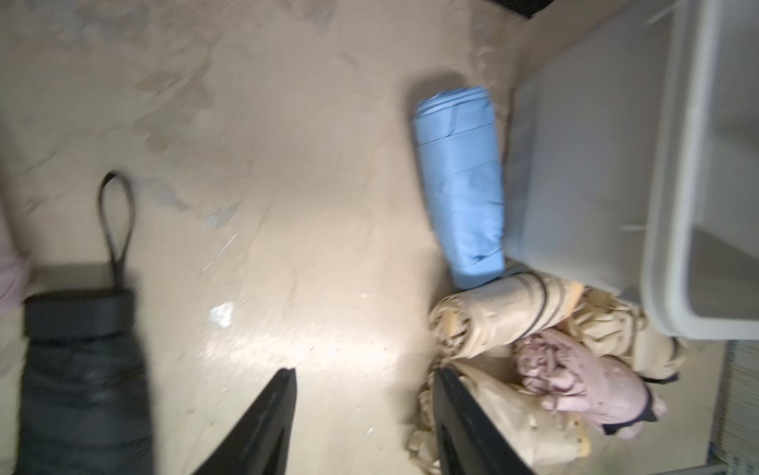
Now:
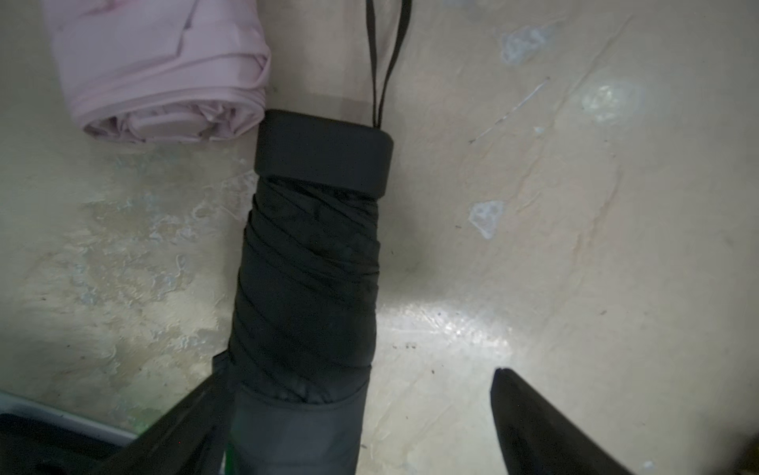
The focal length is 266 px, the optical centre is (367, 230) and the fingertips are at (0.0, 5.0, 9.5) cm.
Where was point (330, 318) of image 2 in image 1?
[94, 418]
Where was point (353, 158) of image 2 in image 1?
[96, 316]
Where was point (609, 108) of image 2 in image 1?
[277, 240]
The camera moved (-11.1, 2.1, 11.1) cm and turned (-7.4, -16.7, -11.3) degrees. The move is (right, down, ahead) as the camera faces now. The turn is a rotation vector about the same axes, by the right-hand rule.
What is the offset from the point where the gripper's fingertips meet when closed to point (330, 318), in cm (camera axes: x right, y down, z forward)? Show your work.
Match in image 1: (94, 418)
Lens distortion: small
Corrected for the turn = (94, 418) rotated by (7.4, 16.7, 11.3) degrees = (210, 304)
Disparity in x = 210 - 330 = -120 px
Pixels from centre = 210 - 367 = -157 px
Depth = (focal length × move right - pixels from centre × move ahead) / disparity = (266 × (-11.1) - (-157) × 11.1) / (-120) = (-2952.6 - (-1742.7)) / (-120) = -1209.9 / (-120) = 10.1 cm
Right of the camera ≈ -1.4 cm
Down from the camera ≈ 3.1 cm
Offset = (right, down, depth) - fingertips = (-1.4, 3.1, 10.1) - (0.0, 5.0, 9.5) = (-1.4, -1.9, 0.6) cm
If I closed now, would that point be between the fingertips? maybe
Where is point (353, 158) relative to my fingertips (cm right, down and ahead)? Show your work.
Match in image 1: (96, 316)
Lens distortion: small
Corrected for the turn = (96, 316) rotated by (7.4, 16.7, 11.3) degrees = (218, 230)
Disparity in x = 218 - 353 = -135 px
Pixels from centre = 218 - 367 = -149 px
Depth = (focal length × move right - pixels from centre × move ahead) / disparity = (266 × (-11.1) - (-149) × 11.1) / (-135) = (-2952.6 - (-1653.9)) / (-135) = -1298.7 / (-135) = 9.6 cm
Right of the camera = (x - centre x) × depth / focal length = (353 - 367) × 9.6 / 266 = -0.5 cm
Down from the camera = (y - centre y) × depth / focal length = (158 - 230) × 9.6 / 266 = -2.6 cm
Offset = (right, down, depth) - fingertips = (-0.5, -2.6, 9.6) - (0.0, 5.0, 9.5) = (-0.5, -7.6, 0.1) cm
If I closed now, would that point be between the fingertips? no
